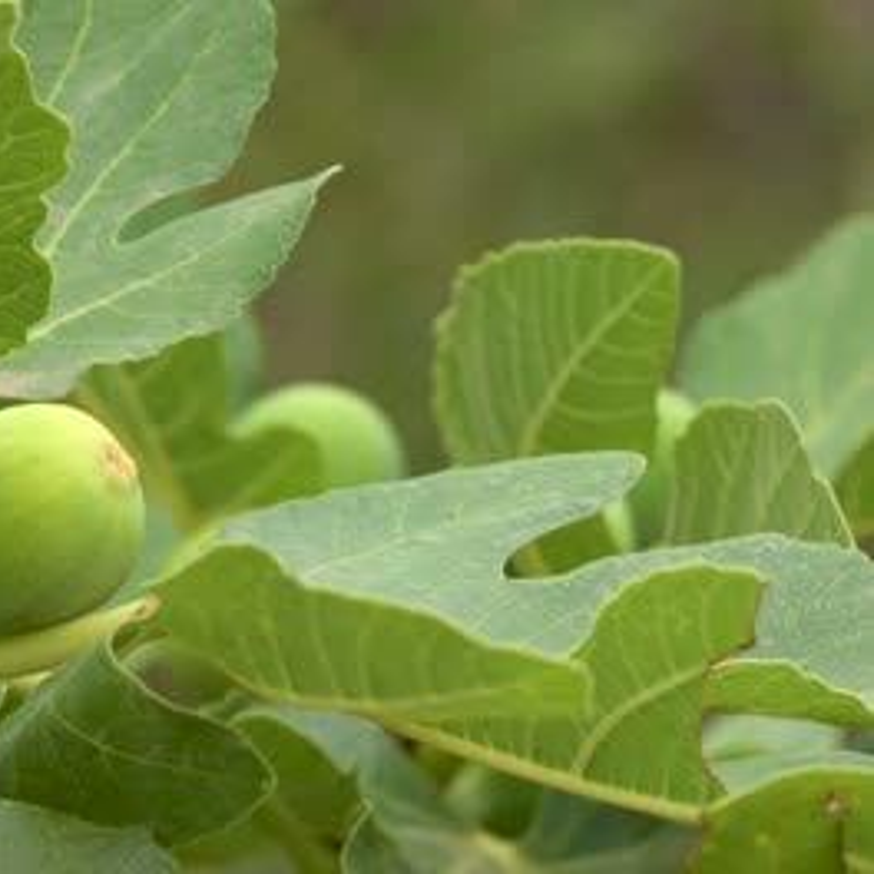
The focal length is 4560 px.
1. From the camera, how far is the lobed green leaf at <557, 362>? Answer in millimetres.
668
